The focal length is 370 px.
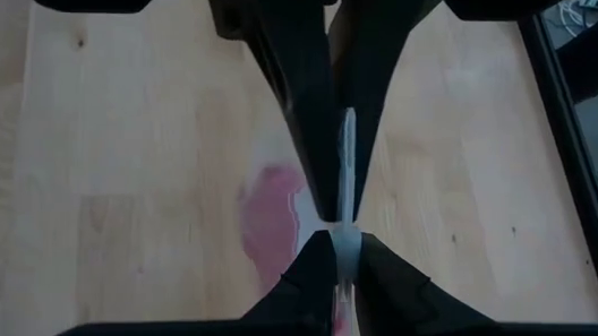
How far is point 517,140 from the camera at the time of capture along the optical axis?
39.2cm

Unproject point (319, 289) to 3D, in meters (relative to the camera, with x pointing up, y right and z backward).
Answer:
(-0.023, 0.004, -0.069)

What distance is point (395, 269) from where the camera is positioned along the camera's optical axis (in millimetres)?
77

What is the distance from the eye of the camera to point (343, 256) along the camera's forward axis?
94 millimetres

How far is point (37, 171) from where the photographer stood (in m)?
0.273

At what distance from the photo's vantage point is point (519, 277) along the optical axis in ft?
1.119

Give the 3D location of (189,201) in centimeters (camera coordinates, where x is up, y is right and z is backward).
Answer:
(-2.7, -8.6, -29.1)

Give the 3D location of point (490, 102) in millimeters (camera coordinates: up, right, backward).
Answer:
(72, 211, -400)

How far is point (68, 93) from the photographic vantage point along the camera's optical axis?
0.295 m

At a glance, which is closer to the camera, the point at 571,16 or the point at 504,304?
the point at 504,304

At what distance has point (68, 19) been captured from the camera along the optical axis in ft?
1.030

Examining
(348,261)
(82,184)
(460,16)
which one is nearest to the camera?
(348,261)

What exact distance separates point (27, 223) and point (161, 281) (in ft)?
0.329

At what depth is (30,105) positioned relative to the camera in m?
0.285

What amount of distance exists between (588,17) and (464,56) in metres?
1.923

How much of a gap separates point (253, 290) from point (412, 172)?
18.2 cm

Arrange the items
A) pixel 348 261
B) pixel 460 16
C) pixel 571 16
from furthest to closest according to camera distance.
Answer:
pixel 571 16, pixel 460 16, pixel 348 261

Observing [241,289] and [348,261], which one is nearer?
[348,261]

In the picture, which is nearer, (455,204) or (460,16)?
(460,16)

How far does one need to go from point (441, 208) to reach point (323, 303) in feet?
1.015

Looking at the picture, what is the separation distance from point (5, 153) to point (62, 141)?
3.7 centimetres

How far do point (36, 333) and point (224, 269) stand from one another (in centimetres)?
12.7

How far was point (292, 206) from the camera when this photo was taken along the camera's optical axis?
12.21 inches
